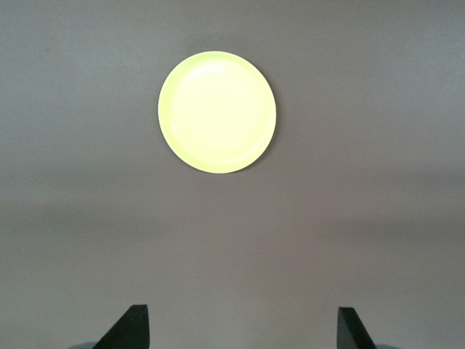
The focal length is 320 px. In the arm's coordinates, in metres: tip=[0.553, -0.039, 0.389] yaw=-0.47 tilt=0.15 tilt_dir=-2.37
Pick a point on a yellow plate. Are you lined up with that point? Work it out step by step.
Yellow plate: at (217, 111)
Spot straight below the gripper: (270, 173)
Gap right in the picture: about -0.082 m
Gap up in the picture: about 0.103 m
Picture right, in the arm's axes = (cos(yaw), sin(yaw)) = (cos(-0.47), sin(-0.47)) = (0.892, -0.453)
Picture up, in the arm's axes = (-sin(yaw), cos(yaw)) = (0.453, 0.892)
Move = gap right * picture right + gap up * picture up = -0.082 * (0.892, -0.453) + 0.103 * (0.453, 0.892) = (-0.026, 0.129) m
Goal = tip + move = (0.553, -0.039) + (-0.026, 0.129) = (0.527, 0.090) m
Distance to move = sqrt((-0.026)^2 + 0.129^2) = 0.132 m
Lined up (within 0.02 m)? 0.132 >= 0.02, so no
